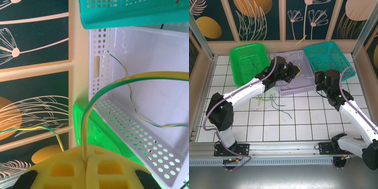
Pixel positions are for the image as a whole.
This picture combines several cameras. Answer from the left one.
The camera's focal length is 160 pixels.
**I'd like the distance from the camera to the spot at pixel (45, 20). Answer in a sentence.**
The spot at pixel (45, 20) sits about 16.9 inches away.

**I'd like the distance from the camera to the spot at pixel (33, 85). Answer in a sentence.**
The spot at pixel (33, 85) sits about 20.9 inches away.

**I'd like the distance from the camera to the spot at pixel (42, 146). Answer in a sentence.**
The spot at pixel (42, 146) sits about 29.7 inches away.

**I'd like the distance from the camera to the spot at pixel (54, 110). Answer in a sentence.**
The spot at pixel (54, 110) sits about 25.5 inches away.

